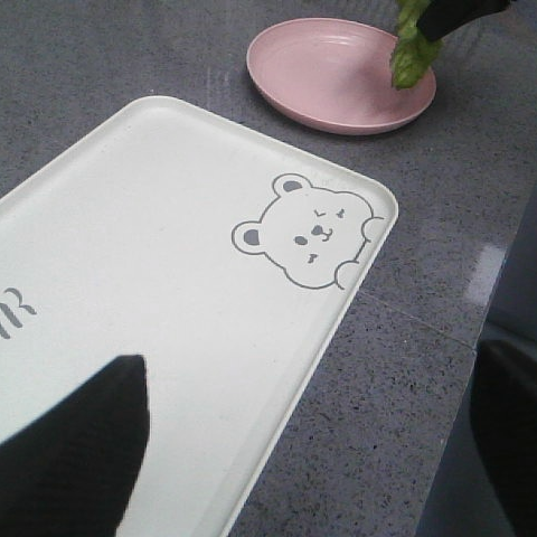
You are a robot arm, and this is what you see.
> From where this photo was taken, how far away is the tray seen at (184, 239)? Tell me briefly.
16.7 in, roughly.
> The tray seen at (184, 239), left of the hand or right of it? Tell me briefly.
Pretty sure it's left.
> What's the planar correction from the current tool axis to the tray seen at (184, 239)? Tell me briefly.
You'd move 3.5 in to the left and 3.2 in down.
